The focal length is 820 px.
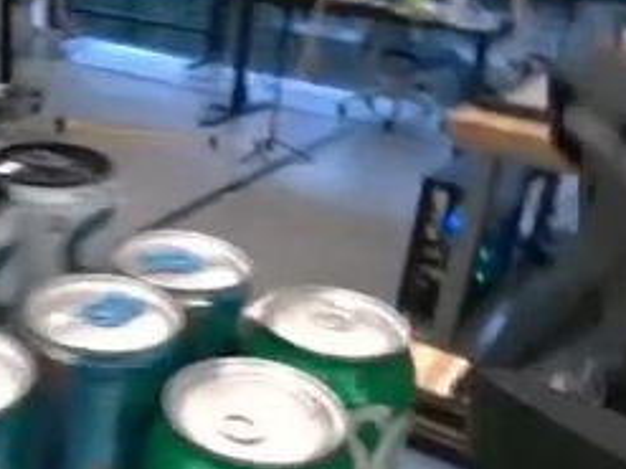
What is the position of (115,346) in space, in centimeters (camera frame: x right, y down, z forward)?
(-6.0, 3.4, 24.3)

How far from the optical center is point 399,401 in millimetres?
291

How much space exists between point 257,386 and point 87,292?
0.064m

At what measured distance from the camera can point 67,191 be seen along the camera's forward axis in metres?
0.295

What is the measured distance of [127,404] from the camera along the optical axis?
24.6 cm

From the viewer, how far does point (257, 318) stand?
0.294 meters

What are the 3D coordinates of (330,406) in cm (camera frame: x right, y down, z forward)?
(0.4, 5.2, 25.2)

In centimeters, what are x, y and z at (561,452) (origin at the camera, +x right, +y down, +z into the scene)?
(2.6, 2.3, 9.3)

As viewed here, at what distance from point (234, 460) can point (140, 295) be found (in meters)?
0.073

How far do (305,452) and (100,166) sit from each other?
0.150 m

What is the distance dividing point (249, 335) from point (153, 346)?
0.171ft

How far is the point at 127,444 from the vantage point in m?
0.252

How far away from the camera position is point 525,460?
100 mm

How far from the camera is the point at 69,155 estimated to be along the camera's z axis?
32.2 centimetres

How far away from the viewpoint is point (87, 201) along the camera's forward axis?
11.88 inches

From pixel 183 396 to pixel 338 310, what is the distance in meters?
0.081

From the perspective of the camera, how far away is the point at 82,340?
0.240 m
